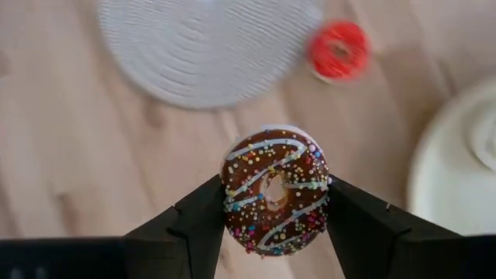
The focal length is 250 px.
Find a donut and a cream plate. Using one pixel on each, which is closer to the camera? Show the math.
Donut: pixel (274, 159), depth ≈ 9.4 cm
Cream plate: pixel (452, 187), depth ≈ 20.7 cm
Comparison: 9.4 < 20.7
Closer to the camera: donut
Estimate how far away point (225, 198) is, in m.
0.09
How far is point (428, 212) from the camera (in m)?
0.20
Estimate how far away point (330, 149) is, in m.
0.21
